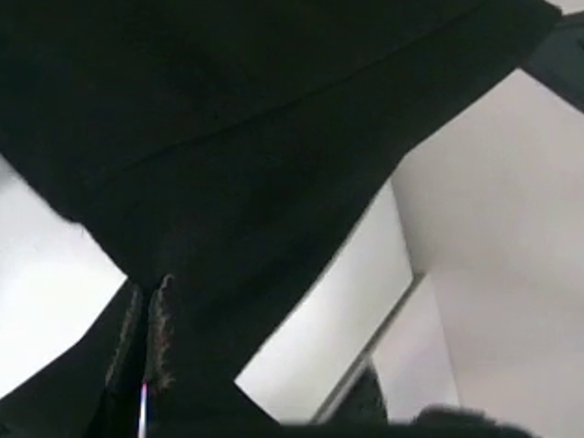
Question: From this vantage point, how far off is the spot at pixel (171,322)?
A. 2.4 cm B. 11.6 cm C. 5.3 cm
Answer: B. 11.6 cm

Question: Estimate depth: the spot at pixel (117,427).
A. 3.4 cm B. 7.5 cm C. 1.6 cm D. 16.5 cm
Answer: B. 7.5 cm

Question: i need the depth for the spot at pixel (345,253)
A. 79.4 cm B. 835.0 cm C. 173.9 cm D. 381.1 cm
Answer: A. 79.4 cm

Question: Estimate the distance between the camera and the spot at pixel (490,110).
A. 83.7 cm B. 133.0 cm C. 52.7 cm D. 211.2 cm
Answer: A. 83.7 cm

